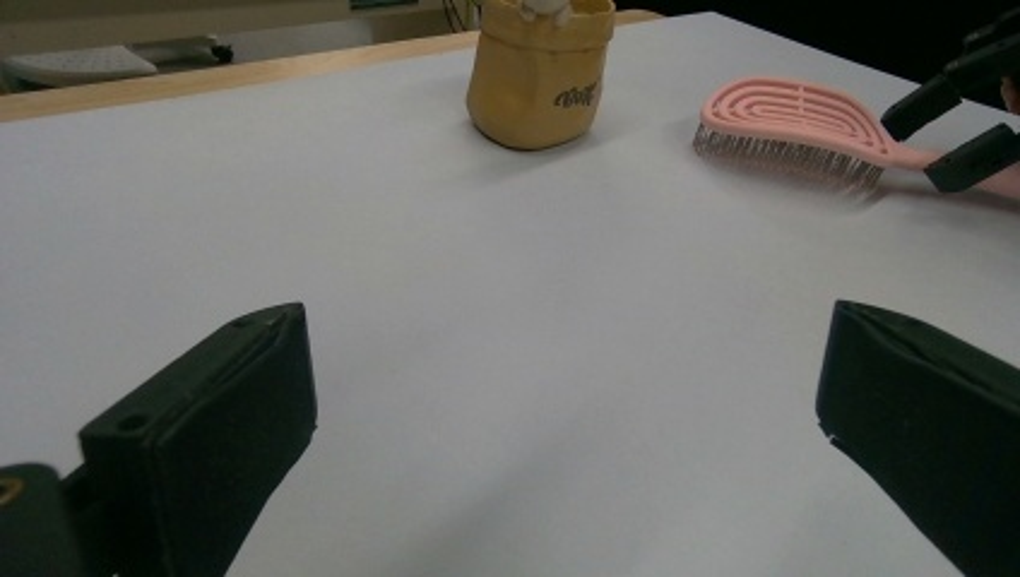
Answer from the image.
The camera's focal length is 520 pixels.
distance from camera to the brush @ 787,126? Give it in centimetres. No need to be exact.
31 centimetres
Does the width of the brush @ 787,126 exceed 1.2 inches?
yep
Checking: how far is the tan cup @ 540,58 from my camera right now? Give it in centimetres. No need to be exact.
28 centimetres
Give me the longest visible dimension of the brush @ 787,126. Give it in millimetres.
139 millimetres
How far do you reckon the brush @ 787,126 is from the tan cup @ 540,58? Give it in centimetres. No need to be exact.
16 centimetres
